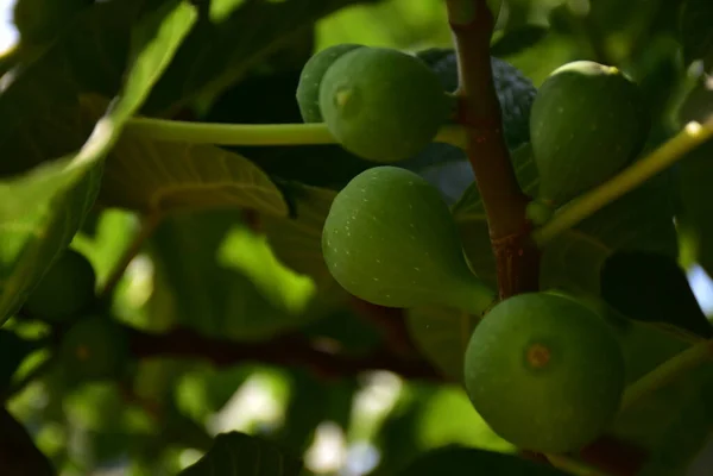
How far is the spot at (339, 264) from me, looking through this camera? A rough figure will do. around 0.33 m
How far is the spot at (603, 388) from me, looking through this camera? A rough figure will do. around 0.30 m
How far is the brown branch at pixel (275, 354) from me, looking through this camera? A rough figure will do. around 0.55 m
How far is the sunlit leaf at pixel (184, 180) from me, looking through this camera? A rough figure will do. around 0.44 m
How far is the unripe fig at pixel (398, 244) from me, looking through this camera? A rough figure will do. around 0.32 m
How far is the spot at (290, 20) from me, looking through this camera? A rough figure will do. around 0.43 m
